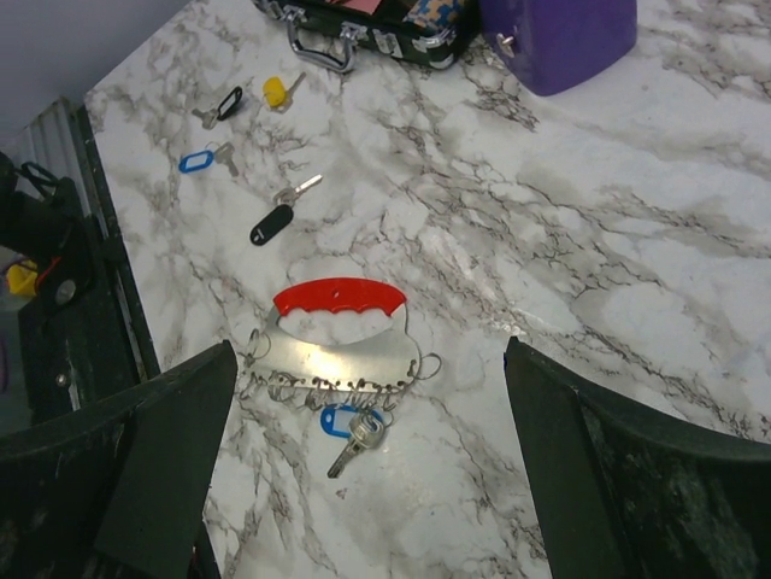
Toward which side of the picture must the black-tagged key at <266, 229> be pushed to come into line with the gripper?
right
Is the small silvery key at <368, 431> found to the left or right of the blue-tagged key at <196, 162> in this wrist-cam image?
right
Judging by depth from the camera, is the small silvery key at <368, 431> closer or farther than the blue-tagged key at <196, 162>?
closer
Is advancing the gripper 7 inches enough to take its fingertips past the black-tagged key at <266, 229>? Yes or no?
no
To place the small silvery key at <368, 431> at the blue-tagged key at <196, 162>, would a person move it down or up in the picture?
up
Using the small silvery key at <368, 431> as the origin, is the black-tagged key at <266, 229> up or down along the image's vertical axis?
up
